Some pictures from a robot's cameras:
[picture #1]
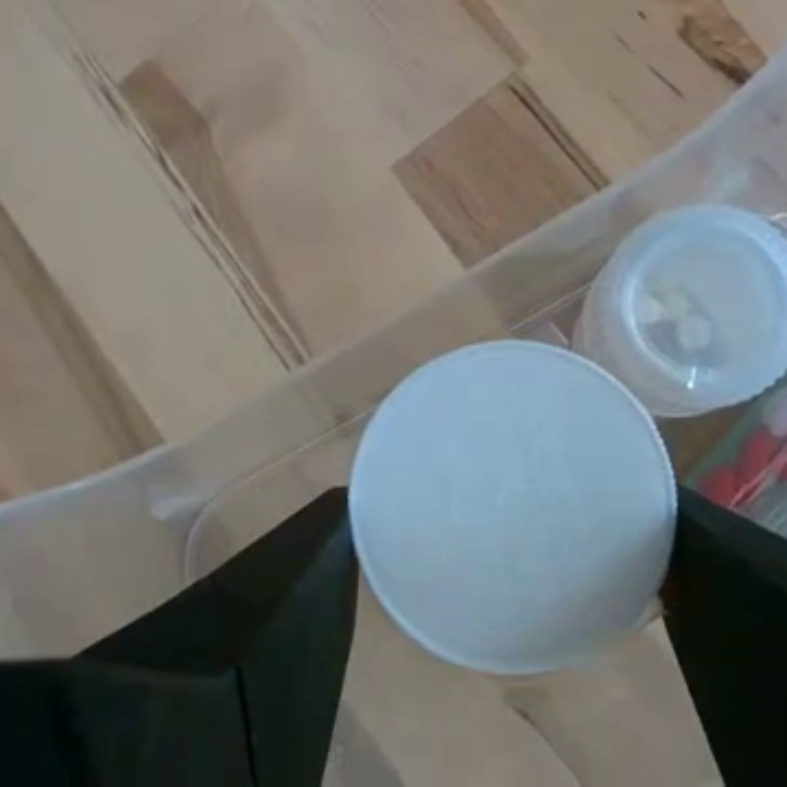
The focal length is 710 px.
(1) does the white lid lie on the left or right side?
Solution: right
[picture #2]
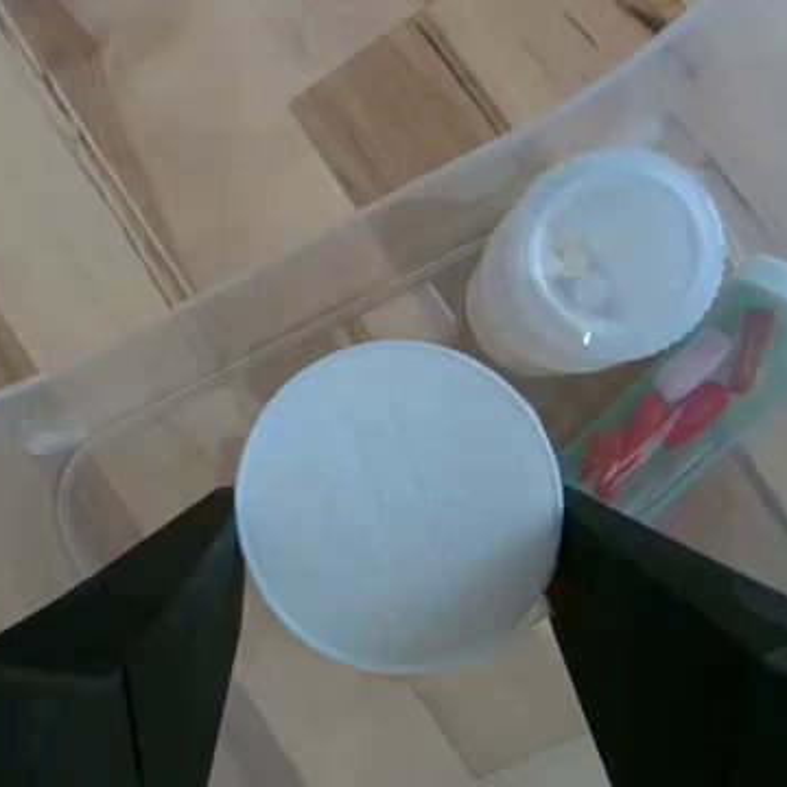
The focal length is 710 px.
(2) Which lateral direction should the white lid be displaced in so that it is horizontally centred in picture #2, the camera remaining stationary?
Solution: left
